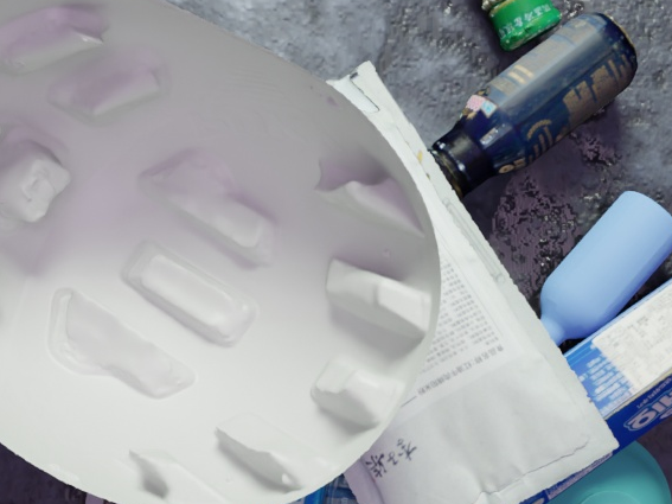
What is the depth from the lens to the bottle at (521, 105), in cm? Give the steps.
Edge pixels: (443, 174), (625, 31)
Actual size across the line of sight ≈ 14.3 cm
Size in the image = √((625 - 443)² + (174 - 31)²) = 231 px
Focal length ≈ 1090 px
Depth = focal length · actual size / size in the image = 1090 · 14.3 / 231 = 67.5 cm
